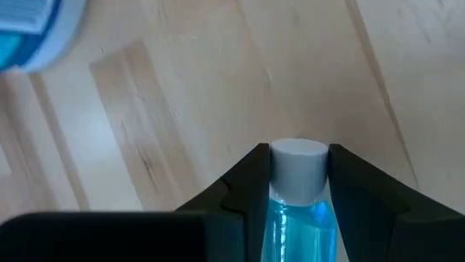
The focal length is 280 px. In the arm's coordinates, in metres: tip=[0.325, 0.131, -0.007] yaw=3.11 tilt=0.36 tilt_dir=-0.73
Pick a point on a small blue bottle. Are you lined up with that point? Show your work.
Small blue bottle: at (298, 201)
Where the gripper would land: (300, 154)
Offset right in the image: about 0.002 m
Offset up in the image: about -0.013 m
Image right, in the arm's axes = (cos(yaw), sin(yaw)) = (cos(3.11), sin(3.11)) = (-1.000, 0.032)
Image up, in the arm's axes = (-sin(yaw), cos(yaw)) = (-0.032, -1.000)
Move = offset right * image right + offset up * image up = 0.002 * (-1.000, 0.032) + (-0.013) * (-0.032, -1.000) = (-0.002, 0.013) m
Target = tip + move = (0.325, 0.131) + (-0.002, 0.013) = (0.323, 0.144) m
Distance to move = sqrt((-0.002)^2 + 0.013^2) = 0.013 m
Lined up (within 0.02 m)? 0.013 < 0.02, so yes
